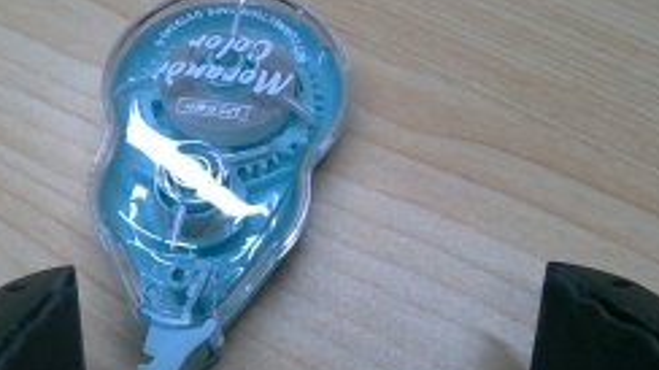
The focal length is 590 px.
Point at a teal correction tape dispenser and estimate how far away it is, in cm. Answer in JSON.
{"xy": [225, 90], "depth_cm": 11.6}
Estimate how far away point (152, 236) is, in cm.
10.6
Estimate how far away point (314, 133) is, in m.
0.118
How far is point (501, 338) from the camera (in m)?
0.107
